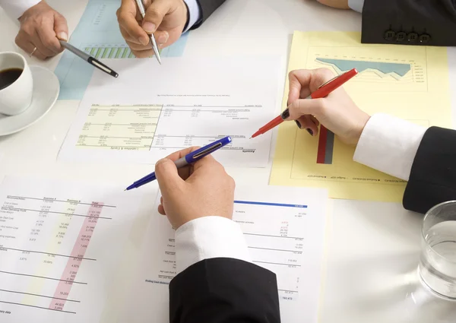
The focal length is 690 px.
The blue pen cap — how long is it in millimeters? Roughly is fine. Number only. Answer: 58
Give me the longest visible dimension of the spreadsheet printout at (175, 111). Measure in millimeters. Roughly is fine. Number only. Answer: 280
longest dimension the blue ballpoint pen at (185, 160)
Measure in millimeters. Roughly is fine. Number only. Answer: 138
